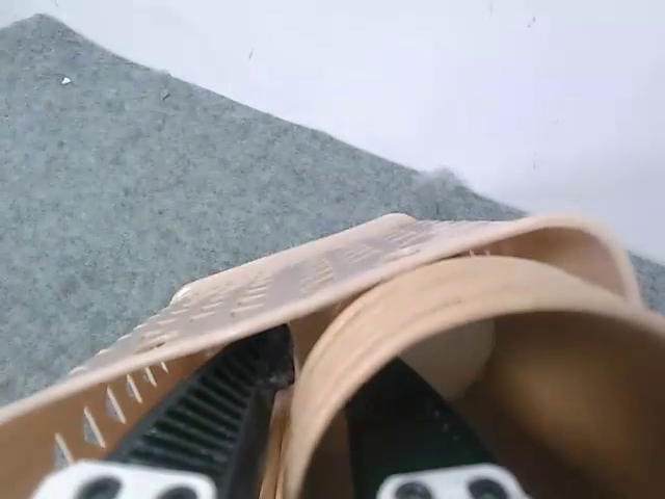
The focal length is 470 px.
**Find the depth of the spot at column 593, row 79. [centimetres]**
Depth: 26.1 centimetres.

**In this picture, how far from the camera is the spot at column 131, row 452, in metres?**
Its depth is about 0.079 metres.

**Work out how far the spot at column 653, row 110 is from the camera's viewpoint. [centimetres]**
Looks like 25.5 centimetres.

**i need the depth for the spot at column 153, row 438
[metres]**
0.083 metres, roughly.

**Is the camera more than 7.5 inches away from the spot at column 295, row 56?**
yes

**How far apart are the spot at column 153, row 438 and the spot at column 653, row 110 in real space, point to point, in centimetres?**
About 28.9 centimetres apart.

